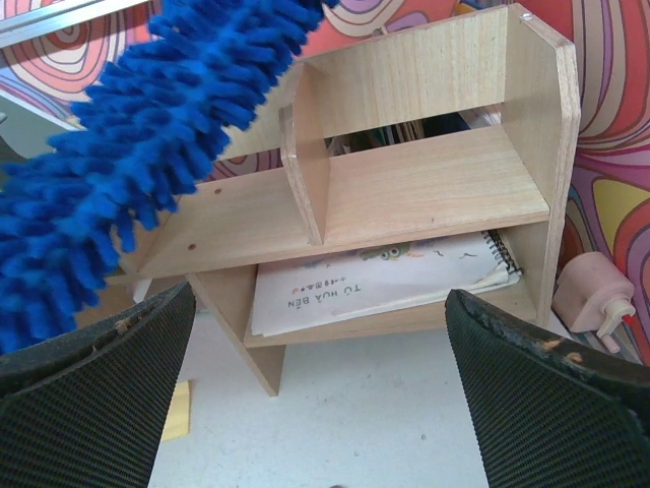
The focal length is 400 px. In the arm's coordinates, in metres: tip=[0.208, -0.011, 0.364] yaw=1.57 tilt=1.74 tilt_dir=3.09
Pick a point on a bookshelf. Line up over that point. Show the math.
Bookshelf: pixel (500, 177)
Going straight down, the gripper lands: below the picture
Gap right in the picture ~ 0.130 m
Gap up in the picture ~ 0.204 m
Picture right, in the arm's axes = (cos(yaw), sin(yaw)) = (cos(1.57), sin(1.57)) = (0.001, 1.000)
Picture up, in the arm's axes = (-sin(yaw), cos(yaw)) = (-1.000, 0.001)
Move = gap right * picture right + gap up * picture up = 0.130 * (0.001, 1.000) + 0.204 * (-1.000, 0.001) = (-0.204, 0.130) m
Target = tip + move = (0.208, -0.011) + (-0.204, 0.130) = (0.004, 0.119) m
Length of the move = sqrt((-0.204)**2 + 0.130**2) = 0.242 m
Lined up to begin with (within 0.02 m)? 0.242 >= 0.02, so no
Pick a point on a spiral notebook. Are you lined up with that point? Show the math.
Spiral notebook: pixel (319, 290)
Going straight down, the gripper lands: below the picture
Gap right in the picture ~ -0.063 m
Gap up in the picture ~ 0.218 m
Picture right, in the arm's axes = (cos(yaw), sin(yaw)) = (cos(1.57), sin(1.57)) = (0.001, 1.000)
Picture up, in the arm's axes = (-sin(yaw), cos(yaw)) = (-1.000, 0.001)
Move = gap right * picture right + gap up * picture up = -0.063 * (0.001, 1.000) + 0.218 * (-1.000, 0.001) = (-0.218, -0.063) m
Target = tip + move = (0.208, -0.011) + (-0.218, -0.063) = (-0.010, -0.074) m
Length of the move = sqrt((-0.218)**2 + (-0.063)**2) = 0.227 m
Lined up (within 0.02 m)? 0.227 >= 0.02, so no
